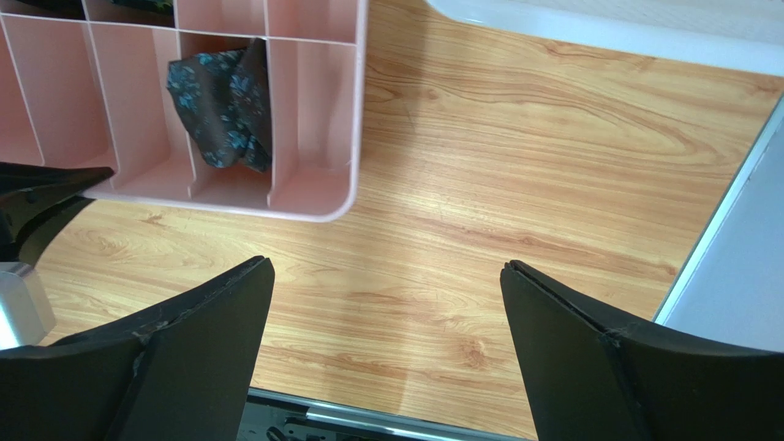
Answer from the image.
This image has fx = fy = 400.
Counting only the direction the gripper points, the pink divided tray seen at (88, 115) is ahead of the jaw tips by 8 in.
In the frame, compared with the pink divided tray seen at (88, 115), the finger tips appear lower.
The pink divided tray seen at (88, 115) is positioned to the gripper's left.
